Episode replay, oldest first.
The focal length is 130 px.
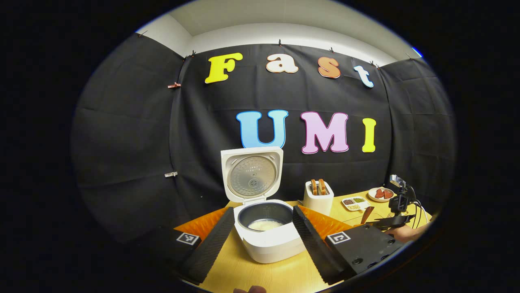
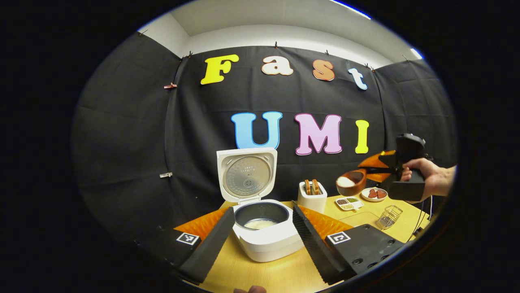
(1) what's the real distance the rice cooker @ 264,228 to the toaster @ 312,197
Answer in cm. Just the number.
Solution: 31.4
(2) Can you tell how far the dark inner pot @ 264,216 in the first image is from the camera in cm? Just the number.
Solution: 50.8
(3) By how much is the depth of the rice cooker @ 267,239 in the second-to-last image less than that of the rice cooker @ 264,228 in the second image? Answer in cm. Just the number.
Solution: 5.1
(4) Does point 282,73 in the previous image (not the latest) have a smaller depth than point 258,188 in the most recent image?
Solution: No.
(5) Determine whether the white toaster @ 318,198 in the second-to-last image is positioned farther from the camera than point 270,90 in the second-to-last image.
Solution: No.
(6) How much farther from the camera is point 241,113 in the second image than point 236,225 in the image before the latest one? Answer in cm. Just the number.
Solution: 44.2
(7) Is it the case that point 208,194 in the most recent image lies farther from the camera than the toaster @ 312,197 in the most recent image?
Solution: Yes.
